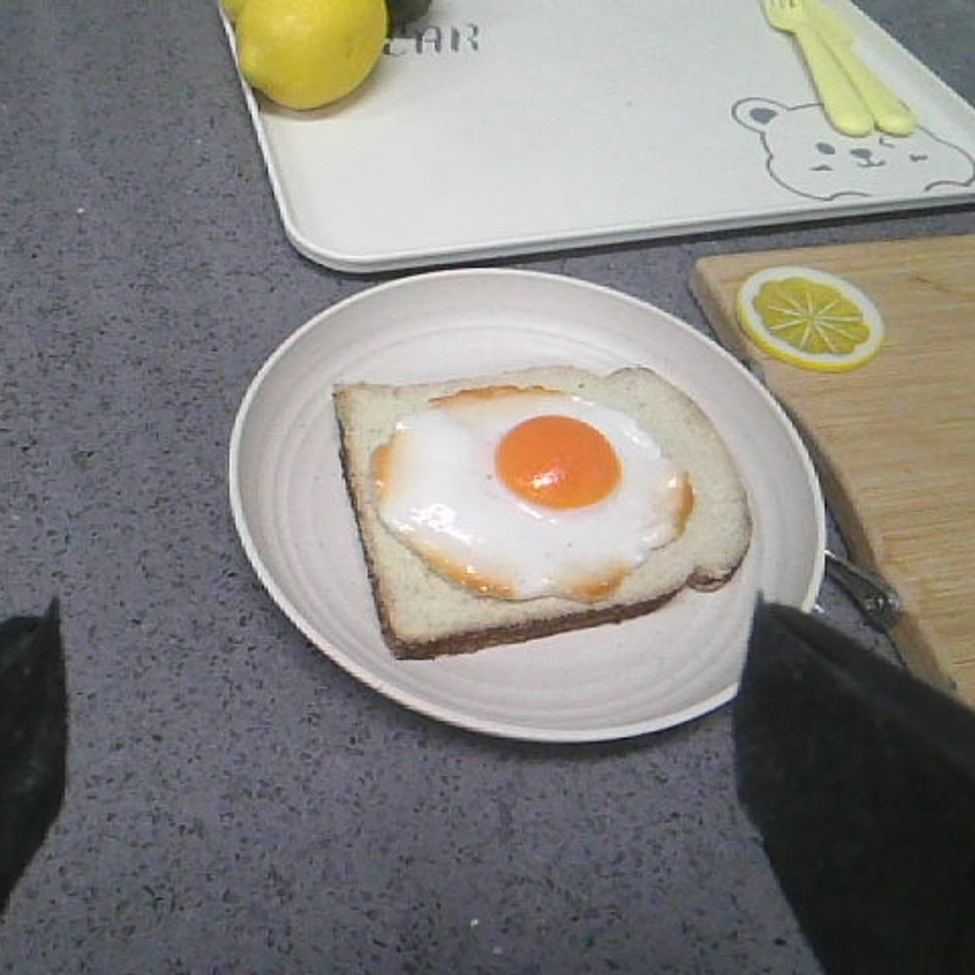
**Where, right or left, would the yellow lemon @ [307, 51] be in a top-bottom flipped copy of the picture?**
Left

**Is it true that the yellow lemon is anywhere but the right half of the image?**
Yes

